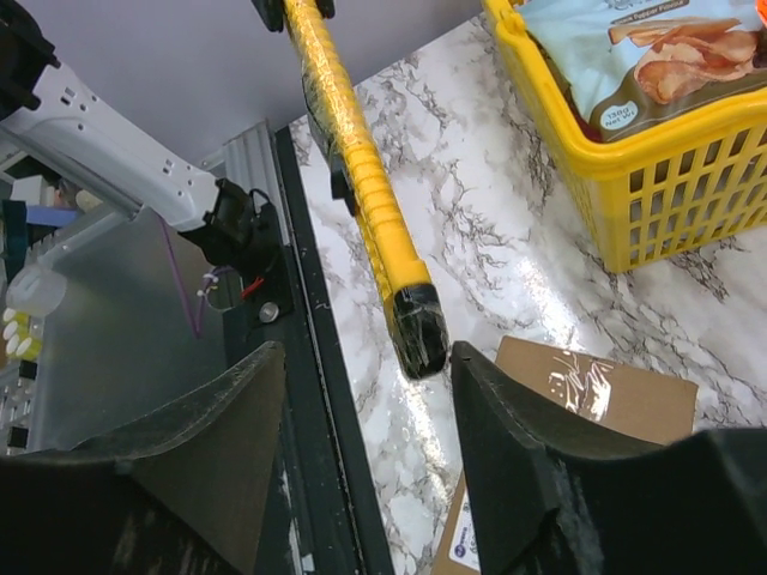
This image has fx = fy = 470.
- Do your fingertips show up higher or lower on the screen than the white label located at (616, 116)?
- The fingertips are lower in the photo.
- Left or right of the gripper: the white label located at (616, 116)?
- Right.
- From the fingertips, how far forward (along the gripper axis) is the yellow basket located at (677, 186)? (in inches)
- Roughly 7.3 in ahead of the tips.
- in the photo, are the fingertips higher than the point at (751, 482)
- Yes.
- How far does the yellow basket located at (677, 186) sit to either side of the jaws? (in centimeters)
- Best guess: 21.3 cm to the right.
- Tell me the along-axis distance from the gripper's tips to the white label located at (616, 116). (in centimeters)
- Around 24.9 cm to go.
